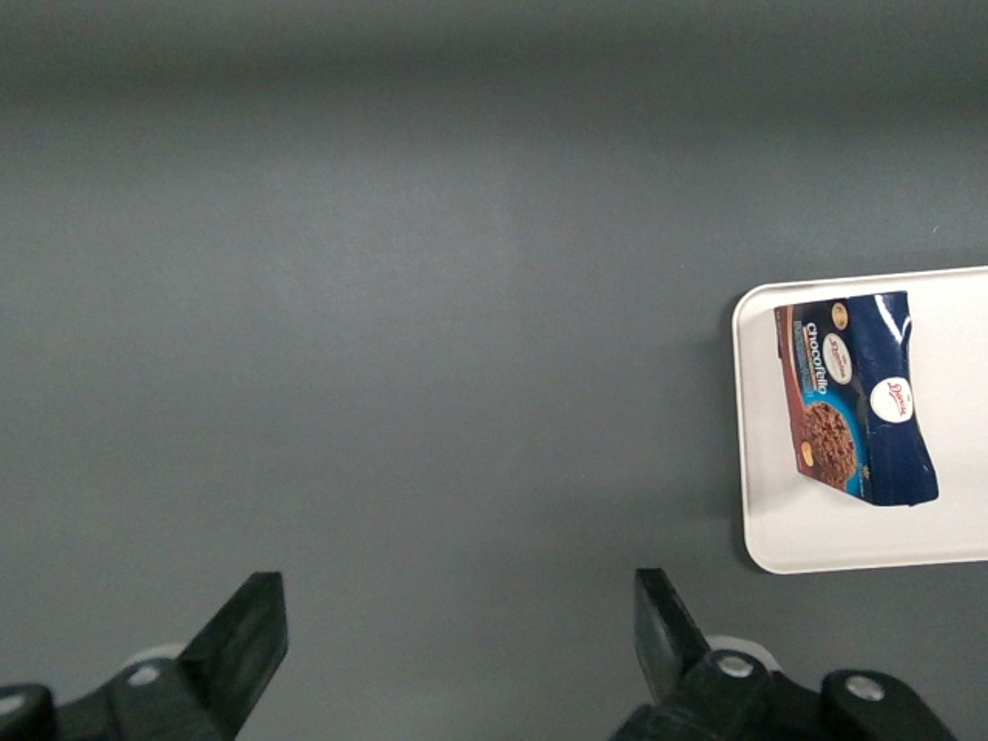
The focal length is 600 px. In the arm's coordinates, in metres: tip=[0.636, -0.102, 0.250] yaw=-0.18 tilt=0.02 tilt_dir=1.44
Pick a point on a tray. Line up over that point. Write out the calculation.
Tray: at (758, 525)
Going straight down, the gripper lands at: (481, 380)
Gap right in the image: about 0.228 m
Gap up in the image: about -0.118 m
Image right, in the arm's axes = (cos(yaw), sin(yaw)) = (cos(-0.18), sin(-0.18)) = (0.984, -0.179)
Image up, in the arm's axes = (-sin(yaw), cos(yaw)) = (0.179, 0.984)
Move = gap right * image right + gap up * image up = 0.228 * (0.984, -0.179) + (-0.118) * (0.179, 0.984) = (0.203, -0.157) m
Target = tip + move = (0.636, -0.102) + (0.203, -0.157) = (0.839, -0.259) m
Length of the move = sqrt(0.203^2 + (-0.157)^2) = 0.257 m
Lined up to begin with (within 0.02 m)? 0.257 >= 0.02, so no
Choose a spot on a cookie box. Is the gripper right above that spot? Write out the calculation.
Cookie box: at (860, 394)
Going straight down, the gripper lands at: (481, 380)
Gap right in the image: about 0.230 m
Gap up in the image: about 0.012 m (measured in the arm's xy plane; from this camera angle, the point appears below the landing spot)
Image right, in the arm's axes = (cos(yaw), sin(yaw)) = (cos(-0.18), sin(-0.18)) = (0.984, -0.179)
Image up, in the arm's axes = (-sin(yaw), cos(yaw)) = (0.179, 0.984)
Move = gap right * image right + gap up * image up = 0.230 * (0.984, -0.179) + 0.012 * (0.179, 0.984) = (0.228, -0.029) m
Target = tip + move = (0.636, -0.102) + (0.228, -0.029) = (0.864, -0.131) m
Length of the move = sqrt(0.228^2 + (-0.029)^2) = 0.230 m
Lined up (within 0.02 m)? 0.230 >= 0.02, so no
